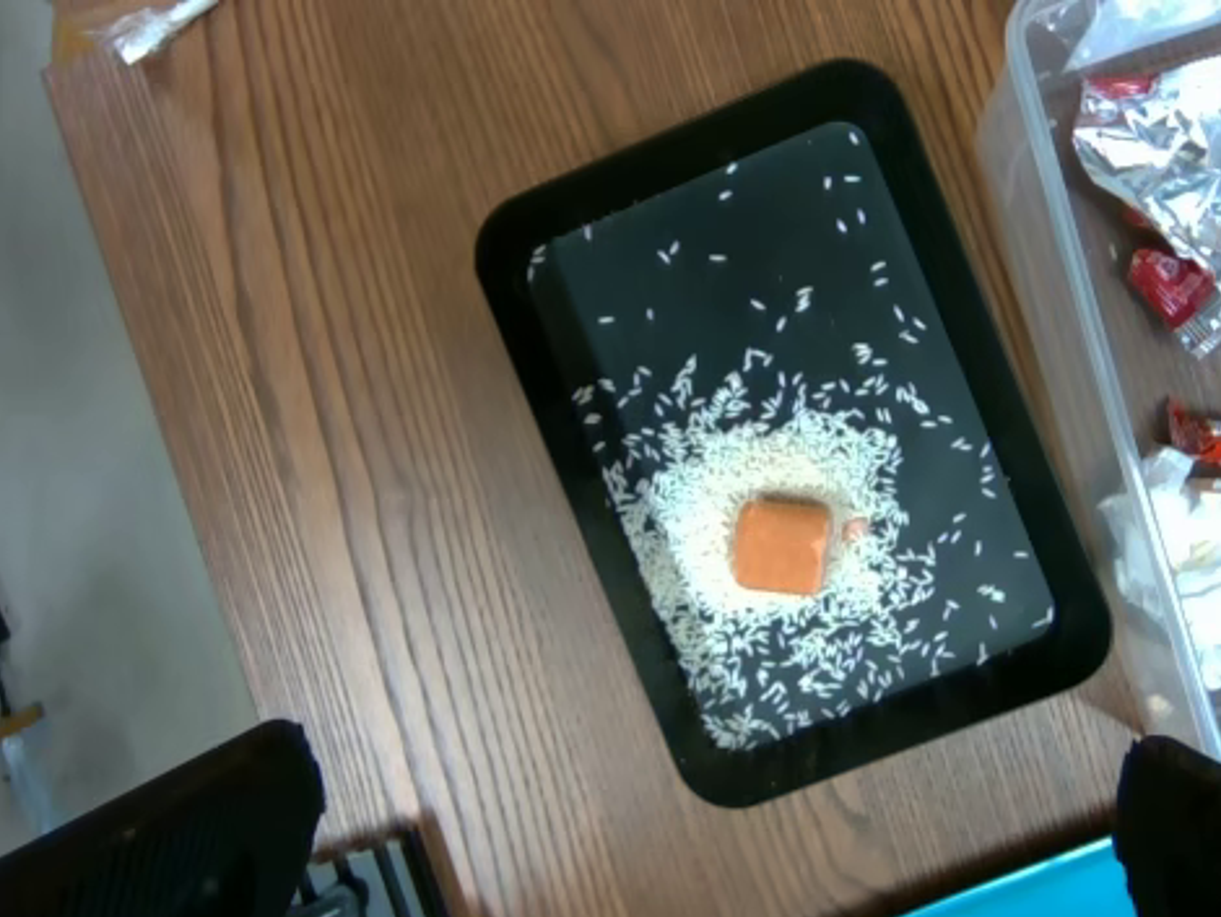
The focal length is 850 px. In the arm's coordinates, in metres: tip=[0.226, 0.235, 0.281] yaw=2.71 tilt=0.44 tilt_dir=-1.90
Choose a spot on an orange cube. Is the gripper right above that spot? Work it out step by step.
Orange cube: pixel (783, 531)
Spot straight below the gripper: (744, 539)
Gap right in the image ≈ 0.016 m
Gap up in the image ≈ 0.004 m
Image right, in the arm's axes = (cos(yaw), sin(yaw)) = (cos(2.71), sin(2.71)) = (-0.908, 0.418)
Image up, in the arm's axes = (-sin(yaw), cos(yaw)) = (-0.418, -0.908)
Move = gap right × image right + gap up × image up = 0.016 × (-0.908, 0.418) + 0.004 × (-0.418, -0.908) = (-0.016, 0.003) m
Goal = tip + move = (0.226, 0.235) + (-0.016, 0.003) = (0.210, 0.238) m
Distance to move = √((-0.016)² + 0.003²) = 0.016 m
Lined up (within 0.02 m)? 0.016 < 0.02, so yes
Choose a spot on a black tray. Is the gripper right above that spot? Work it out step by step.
Black tray: pixel (840, 92)
Spot straight below the gripper: (744, 539)
Gap right in the image ≈ 0.038 m
Gap up in the image ≈ 0.194 m
Image right, in the arm's axes = (cos(yaw), sin(yaw)) = (cos(2.71), sin(2.71)) = (-0.908, 0.418)
Image up, in the arm's axes = (-sin(yaw), cos(yaw)) = (-0.418, -0.908)
Move = gap right × image right + gap up × image up = 0.038 × (-0.908, 0.418) + 0.194 × (-0.418, -0.908) = (-0.116, -0.160) m
Goal = tip + move = (0.226, 0.235) + (-0.116, -0.160) = (0.110, 0.075) m
Distance to move = √((-0.116)² + (-0.160)²) = 0.198 m
Lined up (within 0.02 m)? 0.198 ≥ 0.02, so no
